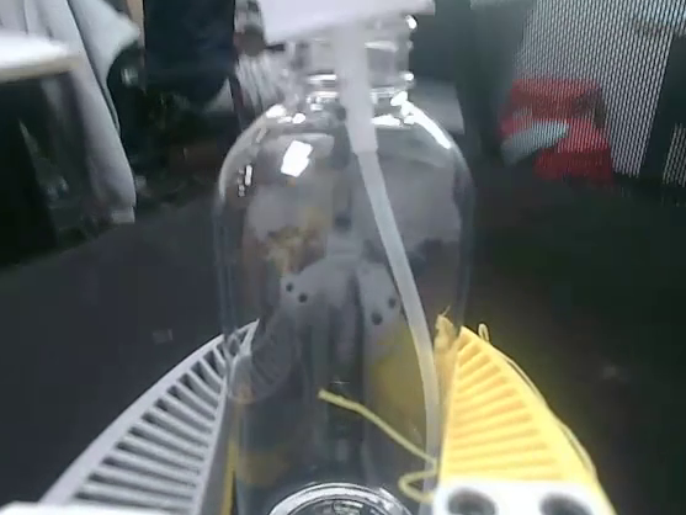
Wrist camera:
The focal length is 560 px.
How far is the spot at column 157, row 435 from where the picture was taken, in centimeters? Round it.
9 cm.

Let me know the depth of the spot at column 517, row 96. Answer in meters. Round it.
Its depth is about 0.50 m.

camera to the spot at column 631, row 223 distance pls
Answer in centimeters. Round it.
The spot at column 631, row 223 sits about 44 cm away.

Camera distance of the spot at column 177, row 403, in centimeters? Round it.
Close to 10 cm.

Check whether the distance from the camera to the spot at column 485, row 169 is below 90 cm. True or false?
True

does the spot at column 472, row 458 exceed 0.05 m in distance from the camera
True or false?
True

